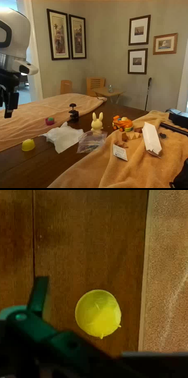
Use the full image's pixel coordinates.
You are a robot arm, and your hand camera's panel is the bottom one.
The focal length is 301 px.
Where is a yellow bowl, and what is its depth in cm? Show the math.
Location: (98, 313)
Opposite edges: (87, 292), (109, 335)
Size in pixels = √((109 - 87)² + (335 - 292)²) = 48 px
True size ≈ 5.9 cm
Distance = focal length · true size / size in pixels = 301 · 5.9 / 48 = 37.0 cm
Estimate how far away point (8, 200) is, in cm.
36.4
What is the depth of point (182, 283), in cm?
40.6
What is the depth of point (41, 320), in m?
0.113
